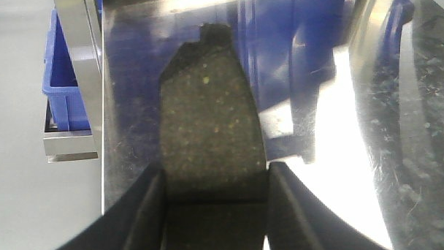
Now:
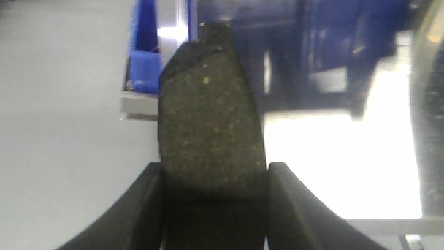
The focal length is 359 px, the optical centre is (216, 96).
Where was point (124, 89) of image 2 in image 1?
[46, 130]
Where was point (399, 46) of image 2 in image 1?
[338, 63]
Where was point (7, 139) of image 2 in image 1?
out of view
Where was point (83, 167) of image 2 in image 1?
[16, 214]
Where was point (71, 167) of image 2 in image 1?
[2, 217]
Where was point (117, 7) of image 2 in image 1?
[39, 25]
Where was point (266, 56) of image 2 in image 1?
hidden
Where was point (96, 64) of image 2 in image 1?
[20, 93]
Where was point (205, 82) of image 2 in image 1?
moved
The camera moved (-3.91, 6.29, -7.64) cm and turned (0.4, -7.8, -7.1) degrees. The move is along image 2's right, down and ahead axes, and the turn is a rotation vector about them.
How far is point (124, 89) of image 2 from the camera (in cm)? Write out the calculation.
In image 1: (46, 130)
Lens distortion: small
With the camera's turn undone = (46, 130) rotated by (-0.4, 7.8, 7.1) degrees = (100, 113)
Shift in x = 100 - 124 = -24 px
Pixels from centre = 100 - 216 = -116 px
Depth = (focal length × move right - pixels from centre × move ahead) / shift = (359 × (-3.91) - (-116) × (-7.64)) / (-24) = (-1403.69 - 886.24) / (-24) = -2289.93 / (-24) = 95.4 cm
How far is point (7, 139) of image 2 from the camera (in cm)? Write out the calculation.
In image 1: out of view, so can't triangulate
Depth ≈ 143.7 cm
